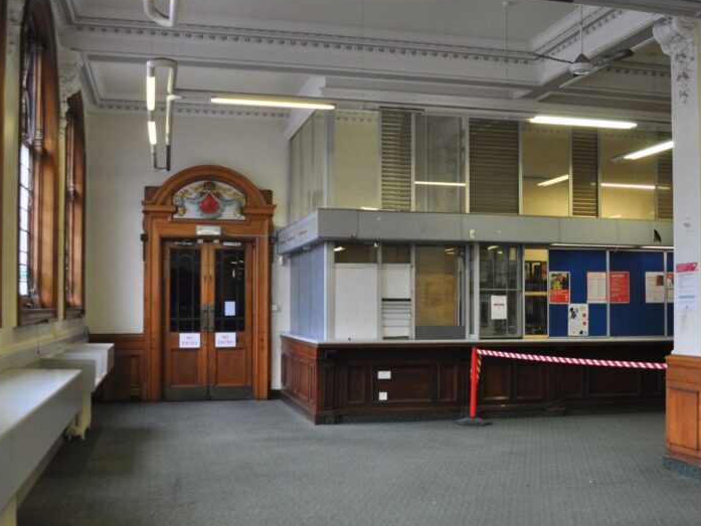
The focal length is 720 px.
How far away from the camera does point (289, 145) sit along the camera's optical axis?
34.6 feet

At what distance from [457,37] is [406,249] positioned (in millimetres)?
2500

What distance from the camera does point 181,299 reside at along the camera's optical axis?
33.7 ft

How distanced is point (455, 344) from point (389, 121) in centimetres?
281

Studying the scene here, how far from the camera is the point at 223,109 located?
1040 centimetres

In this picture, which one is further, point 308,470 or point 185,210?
point 185,210

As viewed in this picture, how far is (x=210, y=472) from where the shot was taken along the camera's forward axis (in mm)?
5783

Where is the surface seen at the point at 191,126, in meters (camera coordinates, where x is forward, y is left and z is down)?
(10.37, 2.28, -1.96)

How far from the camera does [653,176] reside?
9682mm

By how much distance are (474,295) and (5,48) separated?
575 centimetres

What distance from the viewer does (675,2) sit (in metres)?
5.07

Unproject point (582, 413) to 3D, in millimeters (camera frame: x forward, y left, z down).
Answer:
(8838, -2892, 1879)

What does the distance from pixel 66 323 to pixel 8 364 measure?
3.34m

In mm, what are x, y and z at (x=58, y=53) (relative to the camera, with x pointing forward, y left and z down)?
(7221, 2909, -2084)

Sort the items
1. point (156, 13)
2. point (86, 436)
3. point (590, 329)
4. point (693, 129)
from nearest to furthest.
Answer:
point (156, 13), point (693, 129), point (86, 436), point (590, 329)

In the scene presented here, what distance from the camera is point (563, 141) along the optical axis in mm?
9320

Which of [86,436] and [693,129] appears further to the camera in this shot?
[86,436]

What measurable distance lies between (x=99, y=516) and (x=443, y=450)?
129 inches

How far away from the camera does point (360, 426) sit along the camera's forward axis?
799 cm

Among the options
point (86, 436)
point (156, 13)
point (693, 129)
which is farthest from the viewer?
point (86, 436)

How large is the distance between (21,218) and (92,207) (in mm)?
4141

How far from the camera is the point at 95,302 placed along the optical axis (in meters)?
9.96

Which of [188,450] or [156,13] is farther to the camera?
[188,450]
